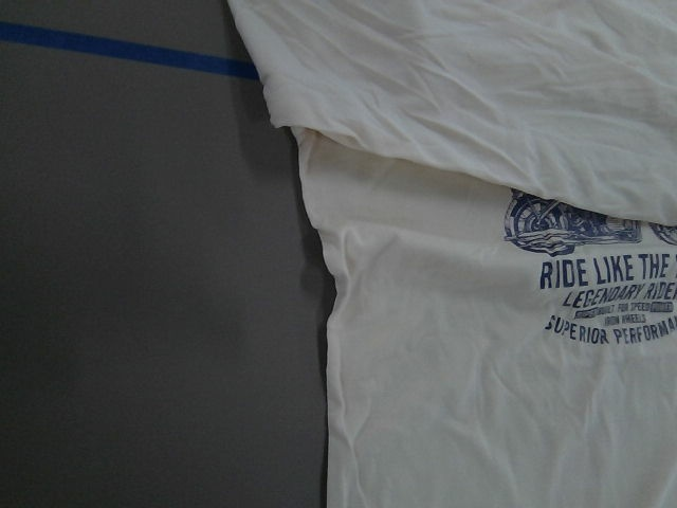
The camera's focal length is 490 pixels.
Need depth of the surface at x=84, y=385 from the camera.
Somewhere near 22.9 centimetres.
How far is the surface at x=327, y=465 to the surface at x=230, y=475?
Just about 5.0 centimetres.
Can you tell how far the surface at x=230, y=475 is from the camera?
It's about 24.3 centimetres away.
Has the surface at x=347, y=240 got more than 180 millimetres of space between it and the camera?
Yes.
